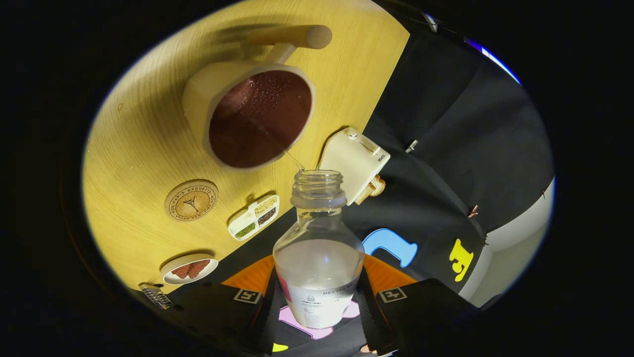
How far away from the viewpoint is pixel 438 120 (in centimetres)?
68.1

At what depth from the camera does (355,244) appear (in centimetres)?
9.7

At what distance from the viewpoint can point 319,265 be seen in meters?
0.08

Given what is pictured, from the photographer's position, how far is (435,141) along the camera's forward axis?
0.78m

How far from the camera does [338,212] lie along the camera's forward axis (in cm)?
9.7

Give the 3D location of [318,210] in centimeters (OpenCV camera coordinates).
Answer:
(-0.1, 1.7, 9.2)

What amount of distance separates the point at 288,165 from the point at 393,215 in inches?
24.17

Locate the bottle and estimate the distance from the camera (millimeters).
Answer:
[318, 248], 88 millimeters

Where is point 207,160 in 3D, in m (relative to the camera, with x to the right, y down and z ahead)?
(-0.145, -0.035, 0.168)

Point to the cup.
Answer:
[255,117]

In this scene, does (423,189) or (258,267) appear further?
(423,189)

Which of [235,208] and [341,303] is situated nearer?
[341,303]

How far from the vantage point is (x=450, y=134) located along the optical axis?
0.67m

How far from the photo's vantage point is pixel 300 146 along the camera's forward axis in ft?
1.12

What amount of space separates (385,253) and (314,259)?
687 millimetres

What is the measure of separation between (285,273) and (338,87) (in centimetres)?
34.8

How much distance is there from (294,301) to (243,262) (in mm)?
554

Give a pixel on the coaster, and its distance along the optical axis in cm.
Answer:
(191, 200), 17.8 cm

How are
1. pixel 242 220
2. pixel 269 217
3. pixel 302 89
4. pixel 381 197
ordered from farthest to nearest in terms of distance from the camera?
pixel 381 197
pixel 269 217
pixel 242 220
pixel 302 89

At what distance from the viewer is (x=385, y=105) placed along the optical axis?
83.8 centimetres
